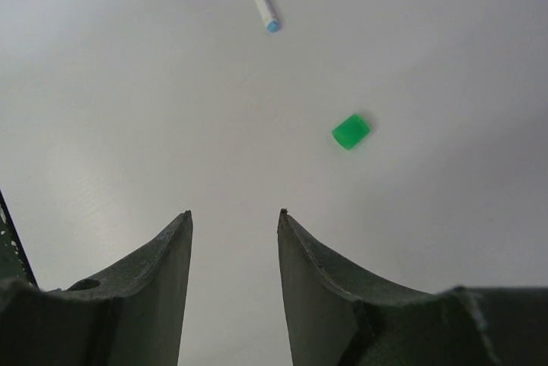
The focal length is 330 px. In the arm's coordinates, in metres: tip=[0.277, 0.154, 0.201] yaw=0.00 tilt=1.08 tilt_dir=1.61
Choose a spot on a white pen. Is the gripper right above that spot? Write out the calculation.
White pen: at (270, 22)
Where the gripper would land: (249, 234)
Gap right in the image ≈ 0.026 m
Gap up in the image ≈ 0.230 m
Image right, in the arm's axes = (cos(yaw), sin(yaw)) = (cos(0.00), sin(0.00)) = (1.000, 0.000)
Image up, in the arm's axes = (-sin(yaw), cos(yaw)) = (0.000, 1.000)
Move = gap right × image right + gap up × image up = 0.026 × (1.000, 0.000) + 0.230 × (0.000, 1.000) = (0.026, 0.230) m
Goal = tip + move = (0.277, 0.154) + (0.026, 0.230) = (0.303, 0.384) m
Distance to move = √(0.026² + 0.230²) = 0.231 m
Lined up (within 0.02 m)? 0.231 ≥ 0.02, so no
